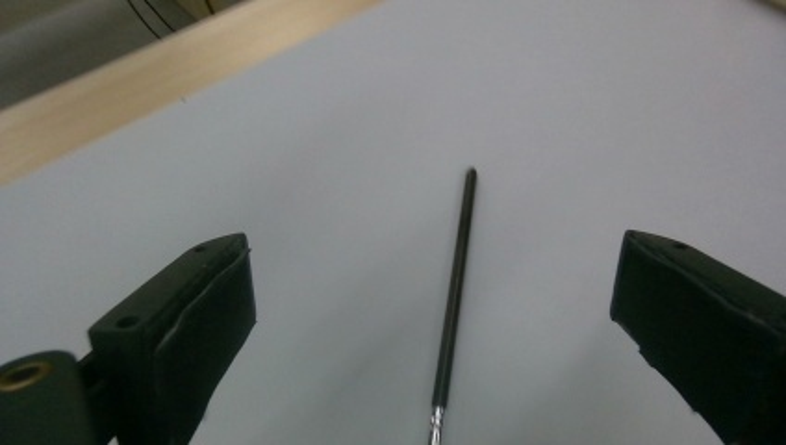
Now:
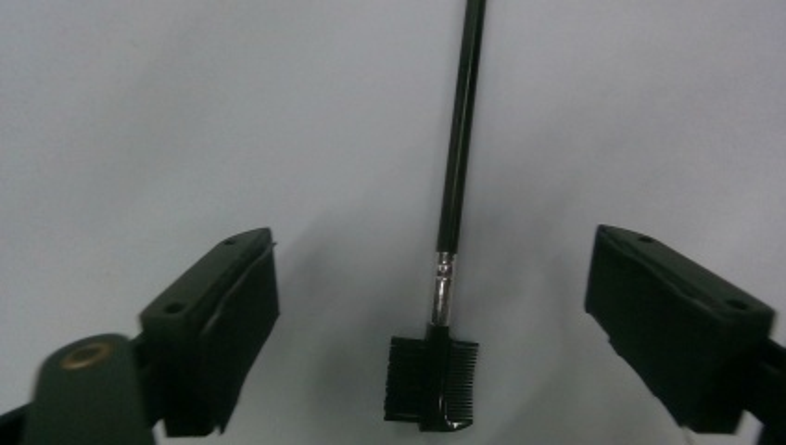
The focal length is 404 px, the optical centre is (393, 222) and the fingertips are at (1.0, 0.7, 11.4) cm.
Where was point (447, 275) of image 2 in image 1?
[440, 425]
